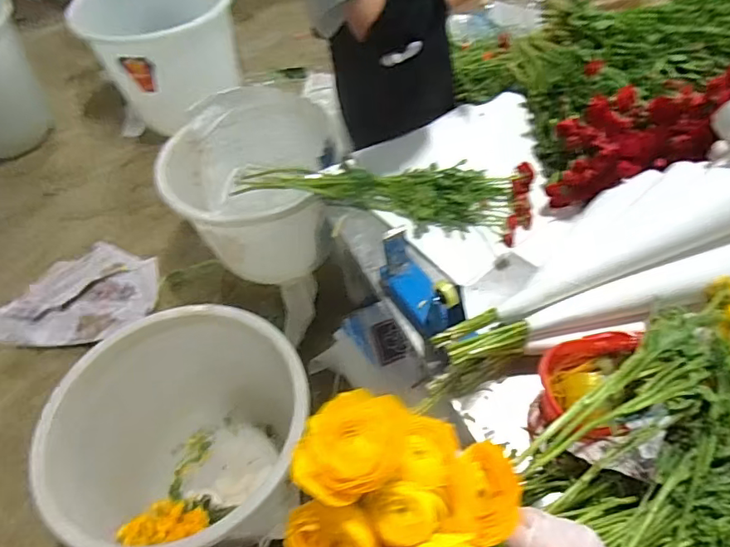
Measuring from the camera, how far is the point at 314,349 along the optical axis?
1.832 m

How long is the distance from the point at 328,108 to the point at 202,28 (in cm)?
118.5

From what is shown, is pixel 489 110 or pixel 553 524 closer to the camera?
pixel 553 524

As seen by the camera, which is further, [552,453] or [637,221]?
[637,221]

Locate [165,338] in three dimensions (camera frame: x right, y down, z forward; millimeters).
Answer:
(-472, 160, 1283)

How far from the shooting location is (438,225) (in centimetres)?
96.2

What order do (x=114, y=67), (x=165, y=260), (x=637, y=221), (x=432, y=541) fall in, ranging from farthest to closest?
(x=114, y=67)
(x=165, y=260)
(x=637, y=221)
(x=432, y=541)

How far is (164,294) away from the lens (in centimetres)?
198.6

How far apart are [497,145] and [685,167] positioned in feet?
1.214

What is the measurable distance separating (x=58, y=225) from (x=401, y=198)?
6.327ft

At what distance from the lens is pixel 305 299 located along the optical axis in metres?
1.801

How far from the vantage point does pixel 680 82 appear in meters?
0.933

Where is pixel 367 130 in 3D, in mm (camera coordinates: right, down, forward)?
(8, -307, 1177)

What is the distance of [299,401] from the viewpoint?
1.171m

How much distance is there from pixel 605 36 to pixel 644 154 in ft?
1.141

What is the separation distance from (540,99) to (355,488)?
1.061 m

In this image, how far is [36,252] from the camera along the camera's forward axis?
225.0 centimetres

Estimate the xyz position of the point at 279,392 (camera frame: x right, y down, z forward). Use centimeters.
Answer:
(-21.3, 30.6, 133.2)

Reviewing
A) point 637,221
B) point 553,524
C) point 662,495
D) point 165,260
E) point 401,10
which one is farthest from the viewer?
point 165,260

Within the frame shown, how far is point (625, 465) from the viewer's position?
0.595m

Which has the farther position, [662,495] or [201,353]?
[201,353]

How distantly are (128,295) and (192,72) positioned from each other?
46.07 inches

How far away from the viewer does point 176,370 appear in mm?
1285
